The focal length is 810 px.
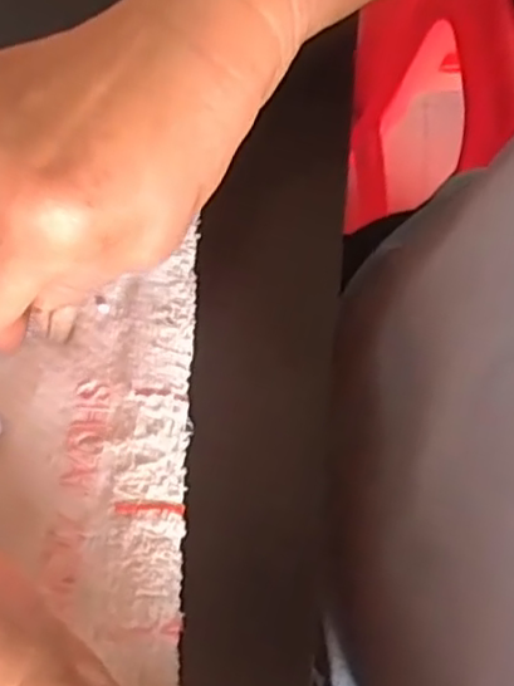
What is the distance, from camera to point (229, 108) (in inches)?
8.95

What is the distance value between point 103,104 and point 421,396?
151 millimetres

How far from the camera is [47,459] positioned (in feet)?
0.88

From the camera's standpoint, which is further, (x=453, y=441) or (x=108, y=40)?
(x=453, y=441)

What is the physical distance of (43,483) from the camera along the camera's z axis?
0.27 metres

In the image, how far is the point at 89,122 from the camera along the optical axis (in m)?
0.21

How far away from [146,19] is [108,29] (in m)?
0.01

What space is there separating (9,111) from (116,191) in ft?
0.12

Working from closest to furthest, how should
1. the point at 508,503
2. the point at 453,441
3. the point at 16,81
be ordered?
the point at 16,81
the point at 508,503
the point at 453,441

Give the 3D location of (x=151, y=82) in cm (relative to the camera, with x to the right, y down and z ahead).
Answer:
(-2.9, -7.2, 21.5)

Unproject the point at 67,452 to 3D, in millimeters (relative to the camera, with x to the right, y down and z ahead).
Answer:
(-64, 36, 269)

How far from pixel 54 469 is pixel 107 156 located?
0.11 m

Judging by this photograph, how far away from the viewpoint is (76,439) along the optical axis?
0.887ft

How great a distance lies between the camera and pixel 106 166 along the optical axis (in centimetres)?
20.9

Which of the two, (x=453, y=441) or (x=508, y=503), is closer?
(x=508, y=503)

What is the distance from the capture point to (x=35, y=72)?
22.0 cm

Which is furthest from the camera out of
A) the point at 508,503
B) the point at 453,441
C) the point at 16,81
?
the point at 453,441

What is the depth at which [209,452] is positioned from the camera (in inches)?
27.07

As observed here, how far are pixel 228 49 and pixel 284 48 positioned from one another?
0.075 ft

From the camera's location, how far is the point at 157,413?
0.882 ft

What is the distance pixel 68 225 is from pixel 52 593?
121mm

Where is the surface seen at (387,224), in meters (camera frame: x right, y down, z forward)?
(0.082, -0.078, 0.528)
